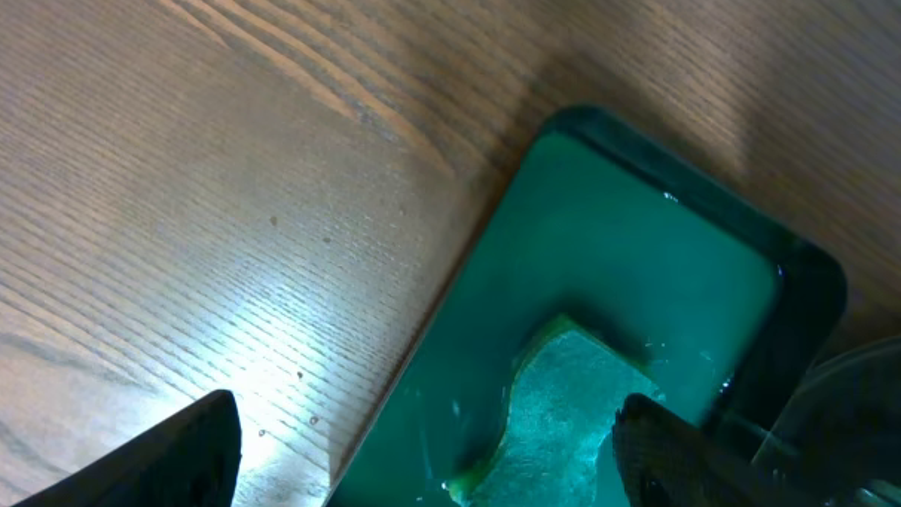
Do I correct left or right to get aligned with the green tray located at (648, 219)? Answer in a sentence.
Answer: The side of the gripper that the green tray located at (648, 219) is on is the right.
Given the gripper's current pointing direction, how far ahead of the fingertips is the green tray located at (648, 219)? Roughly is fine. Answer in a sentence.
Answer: Depth-wise, along the approach, the green tray located at (648, 219) lies in front of the fingers by 18 centimetres.
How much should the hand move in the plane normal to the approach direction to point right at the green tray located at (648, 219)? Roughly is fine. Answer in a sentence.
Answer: To center the green tray located at (648, 219) on the tool axis, the gripper moves 13 centimetres right and 3 centimetres down.
